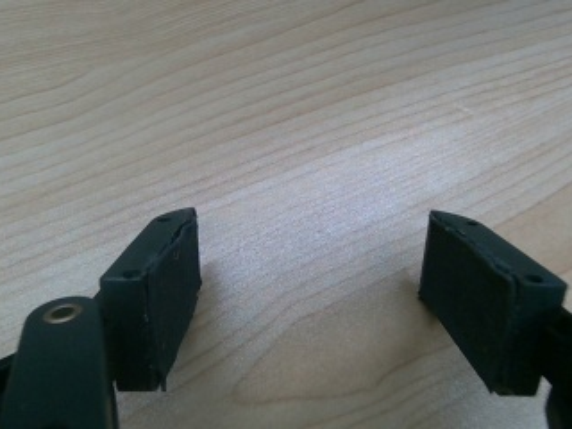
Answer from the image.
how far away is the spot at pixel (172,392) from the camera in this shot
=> 9.2 cm
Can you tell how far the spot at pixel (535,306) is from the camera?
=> 6.5 cm
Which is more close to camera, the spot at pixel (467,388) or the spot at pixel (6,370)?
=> the spot at pixel (6,370)
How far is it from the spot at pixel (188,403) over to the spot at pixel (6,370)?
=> 4.3 cm
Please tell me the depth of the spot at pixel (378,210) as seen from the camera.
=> 12.0 cm
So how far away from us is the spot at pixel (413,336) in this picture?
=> 10.1 cm
